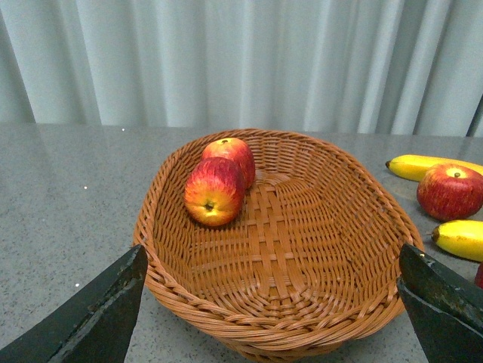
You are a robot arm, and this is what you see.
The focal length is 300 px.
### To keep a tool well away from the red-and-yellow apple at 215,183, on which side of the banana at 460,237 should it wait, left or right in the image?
Right

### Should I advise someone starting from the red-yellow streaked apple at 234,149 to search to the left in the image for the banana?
No

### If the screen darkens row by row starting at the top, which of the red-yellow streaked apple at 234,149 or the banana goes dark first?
The red-yellow streaked apple

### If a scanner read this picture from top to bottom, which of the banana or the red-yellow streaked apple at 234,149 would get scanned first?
The red-yellow streaked apple

